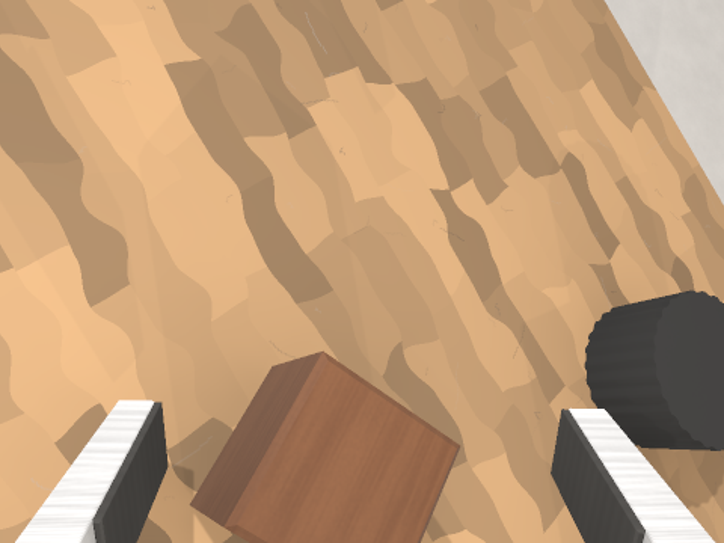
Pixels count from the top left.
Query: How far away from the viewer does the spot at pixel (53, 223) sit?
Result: ~0.124 m
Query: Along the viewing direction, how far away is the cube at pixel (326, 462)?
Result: ~0.103 m
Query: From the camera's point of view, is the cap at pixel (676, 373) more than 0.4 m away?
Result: no
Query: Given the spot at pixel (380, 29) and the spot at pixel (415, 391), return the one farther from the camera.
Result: the spot at pixel (380, 29)
